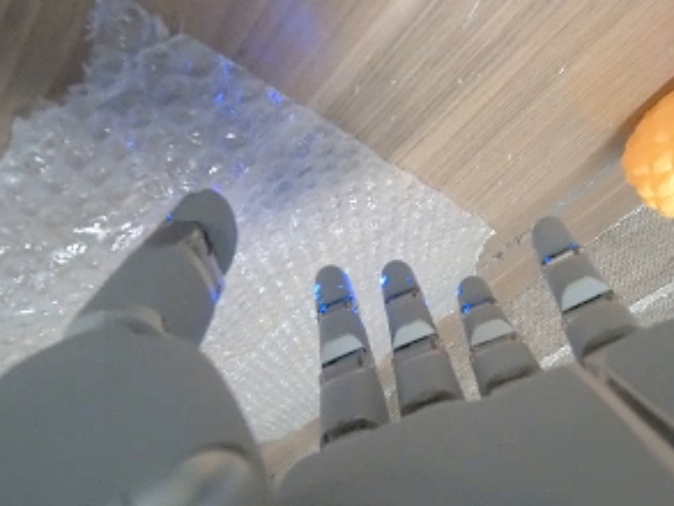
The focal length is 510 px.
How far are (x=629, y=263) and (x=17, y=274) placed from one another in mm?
708

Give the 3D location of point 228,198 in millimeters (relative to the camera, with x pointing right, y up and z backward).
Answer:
(-42, 19, -210)

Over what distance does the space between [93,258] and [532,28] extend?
19.9 centimetres

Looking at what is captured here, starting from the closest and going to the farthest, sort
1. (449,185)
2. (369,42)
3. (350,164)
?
(369,42), (350,164), (449,185)

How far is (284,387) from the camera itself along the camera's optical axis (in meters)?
0.507

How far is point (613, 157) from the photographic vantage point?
1.403ft

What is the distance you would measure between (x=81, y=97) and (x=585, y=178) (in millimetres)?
405

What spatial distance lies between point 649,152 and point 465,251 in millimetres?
150

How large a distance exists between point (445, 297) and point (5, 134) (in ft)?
1.423

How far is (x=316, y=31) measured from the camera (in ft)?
0.542

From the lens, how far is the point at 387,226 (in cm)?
30.7

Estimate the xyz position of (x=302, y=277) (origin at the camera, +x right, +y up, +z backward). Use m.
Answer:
(-0.019, -0.014, -0.312)

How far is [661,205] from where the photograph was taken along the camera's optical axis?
0.362 m

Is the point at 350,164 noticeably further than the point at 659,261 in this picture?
No

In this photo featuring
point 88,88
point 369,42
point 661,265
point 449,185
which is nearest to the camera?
point 88,88

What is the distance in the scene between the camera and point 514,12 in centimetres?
20.4

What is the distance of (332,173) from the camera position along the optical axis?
228 mm

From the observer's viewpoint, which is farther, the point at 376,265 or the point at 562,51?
the point at 376,265

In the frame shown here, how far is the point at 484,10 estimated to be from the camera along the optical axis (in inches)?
7.63

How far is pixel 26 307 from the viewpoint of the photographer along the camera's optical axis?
0.688 feet

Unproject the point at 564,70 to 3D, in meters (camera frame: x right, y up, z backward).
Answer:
(0.120, 0.087, -0.262)

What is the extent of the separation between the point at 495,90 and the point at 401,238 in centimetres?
11.5

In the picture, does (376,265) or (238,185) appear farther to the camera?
(376,265)
